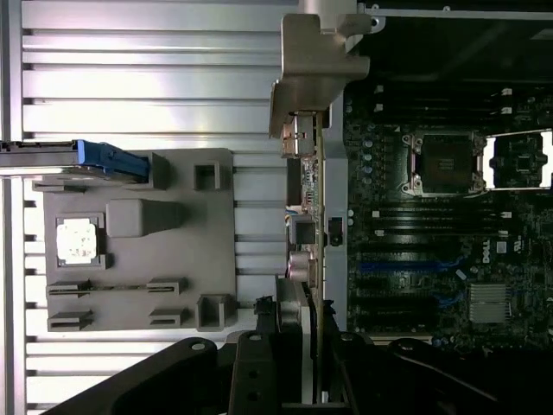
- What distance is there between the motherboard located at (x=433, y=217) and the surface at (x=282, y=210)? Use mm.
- 172 mm.
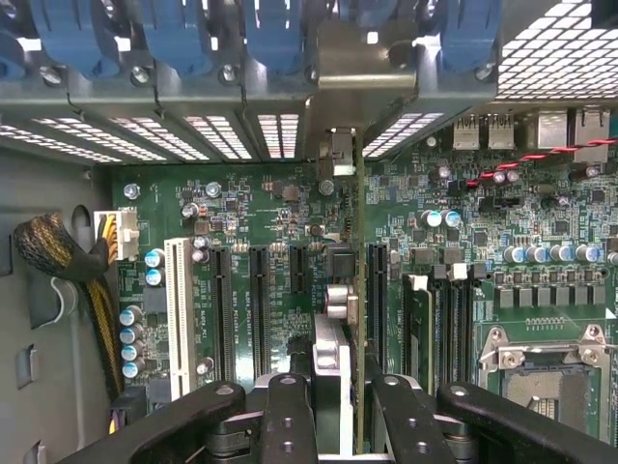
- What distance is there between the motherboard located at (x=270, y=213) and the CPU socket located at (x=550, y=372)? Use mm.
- 178 mm.
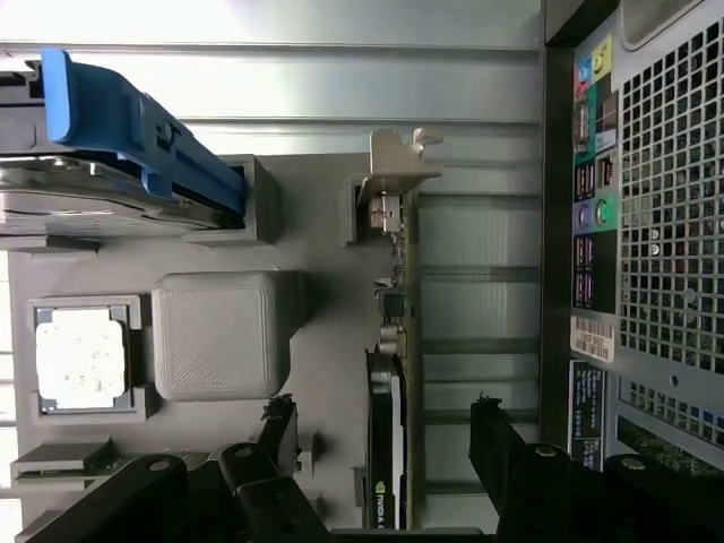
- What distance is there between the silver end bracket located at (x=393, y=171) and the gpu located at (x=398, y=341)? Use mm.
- 73 mm.
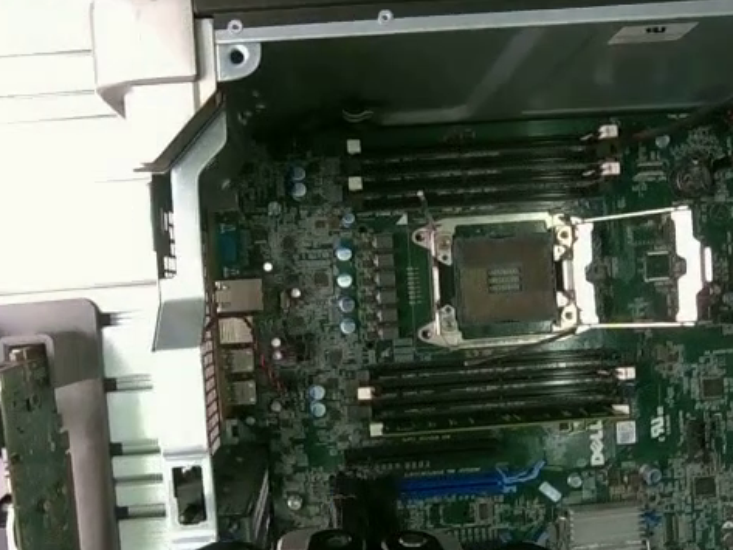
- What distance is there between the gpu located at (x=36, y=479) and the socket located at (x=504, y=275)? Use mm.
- 275 mm.
